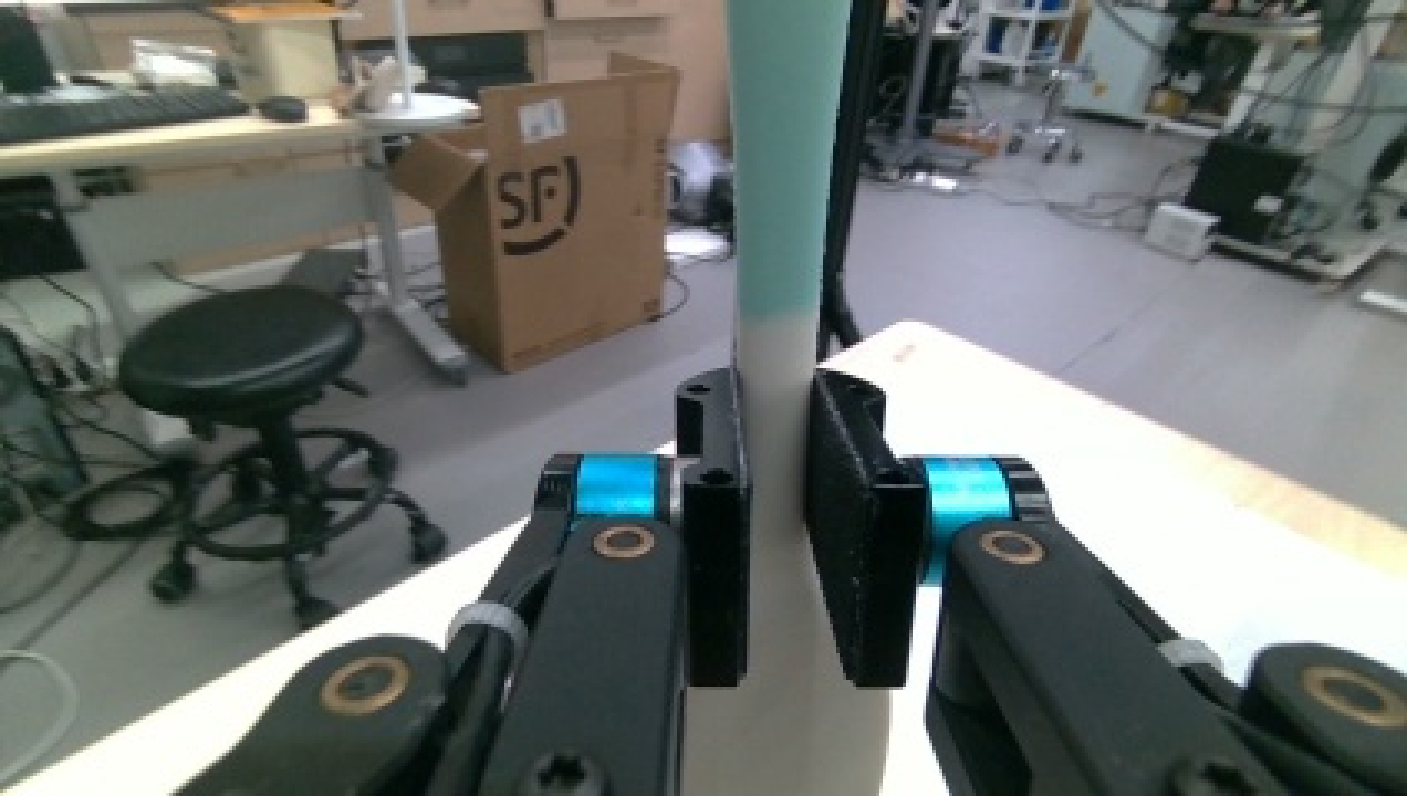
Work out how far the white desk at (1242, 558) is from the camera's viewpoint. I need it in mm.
484 mm
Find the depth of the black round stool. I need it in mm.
990 mm
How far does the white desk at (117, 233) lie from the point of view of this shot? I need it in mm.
1514 mm
